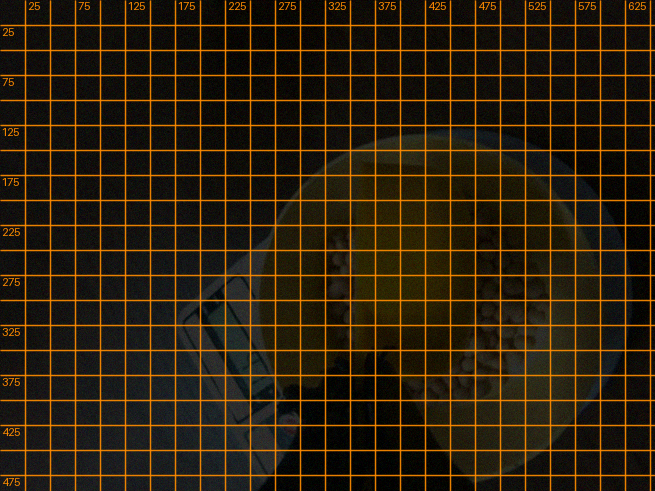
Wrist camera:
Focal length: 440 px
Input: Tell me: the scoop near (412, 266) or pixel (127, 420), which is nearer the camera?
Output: scoop near (412, 266)
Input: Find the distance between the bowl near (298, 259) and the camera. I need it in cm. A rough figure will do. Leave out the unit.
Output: 18
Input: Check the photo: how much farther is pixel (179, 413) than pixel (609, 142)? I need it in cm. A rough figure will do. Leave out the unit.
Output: 8
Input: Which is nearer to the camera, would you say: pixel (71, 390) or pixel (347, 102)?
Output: pixel (347, 102)
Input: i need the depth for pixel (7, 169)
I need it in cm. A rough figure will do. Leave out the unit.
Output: 34
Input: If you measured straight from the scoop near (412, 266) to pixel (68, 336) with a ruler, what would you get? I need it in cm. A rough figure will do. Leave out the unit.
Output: 29
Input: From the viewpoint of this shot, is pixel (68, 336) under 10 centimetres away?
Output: no
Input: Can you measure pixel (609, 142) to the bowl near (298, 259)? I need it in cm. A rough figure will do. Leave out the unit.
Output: 16
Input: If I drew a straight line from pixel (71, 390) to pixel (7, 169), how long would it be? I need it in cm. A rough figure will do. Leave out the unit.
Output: 17
